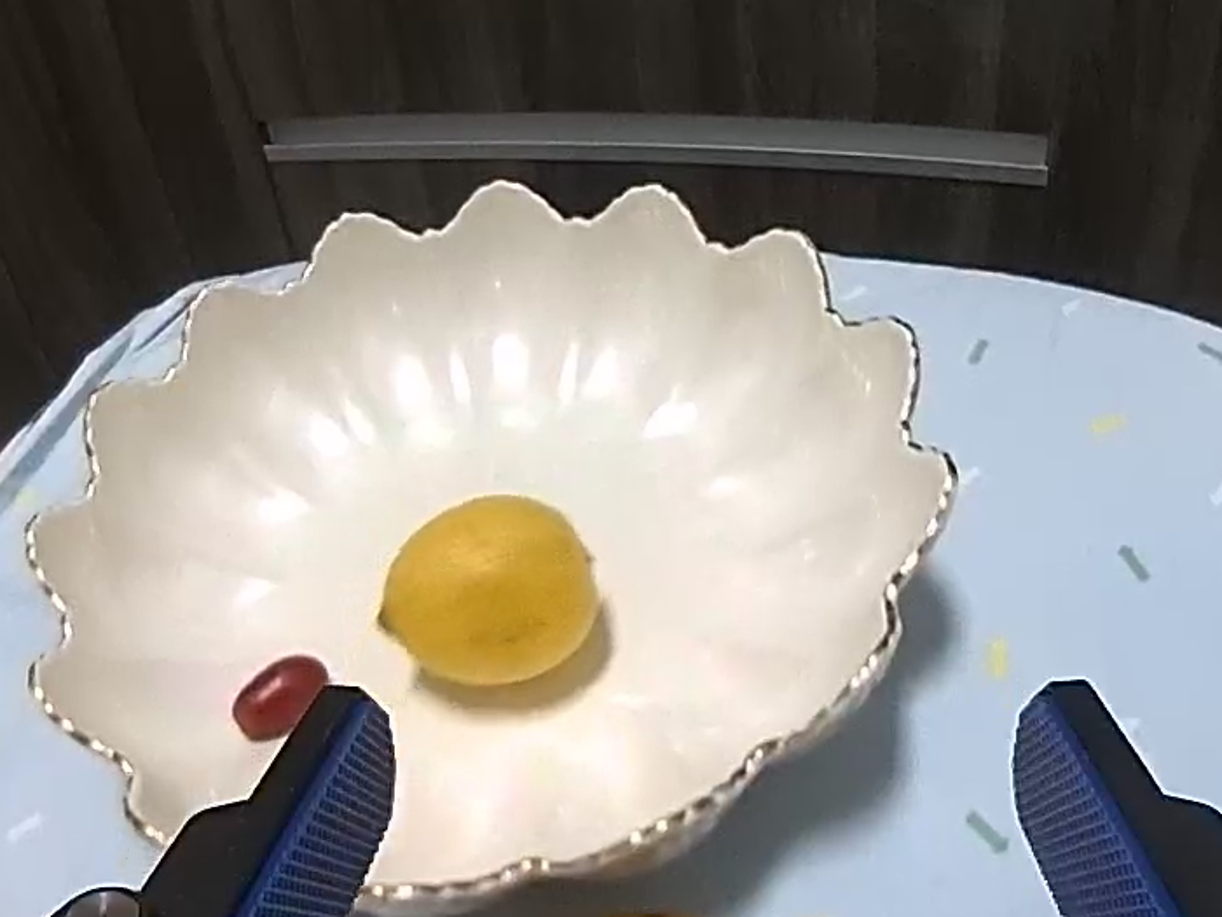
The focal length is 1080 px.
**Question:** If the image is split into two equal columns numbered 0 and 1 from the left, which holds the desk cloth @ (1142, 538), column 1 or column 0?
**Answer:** Column 1.

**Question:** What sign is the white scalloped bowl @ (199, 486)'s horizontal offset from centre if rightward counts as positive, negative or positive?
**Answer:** Negative.

